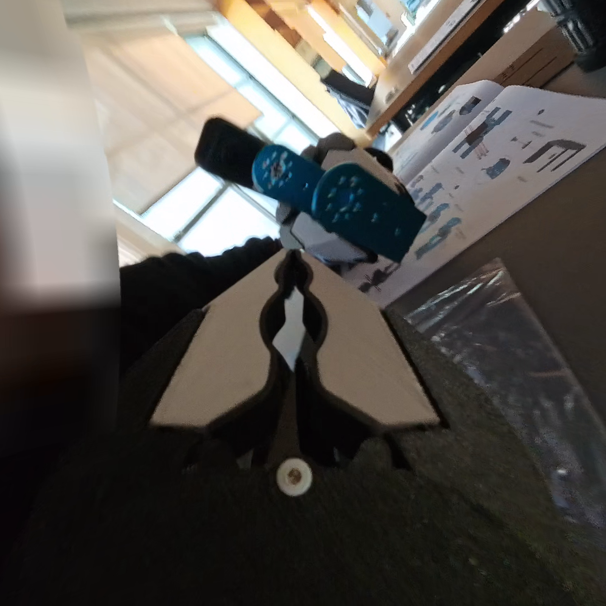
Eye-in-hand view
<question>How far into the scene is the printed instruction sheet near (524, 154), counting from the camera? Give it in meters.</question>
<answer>0.263 m</answer>
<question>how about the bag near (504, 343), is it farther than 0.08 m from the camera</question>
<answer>yes</answer>
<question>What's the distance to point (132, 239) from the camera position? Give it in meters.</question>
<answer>1.878 m</answer>
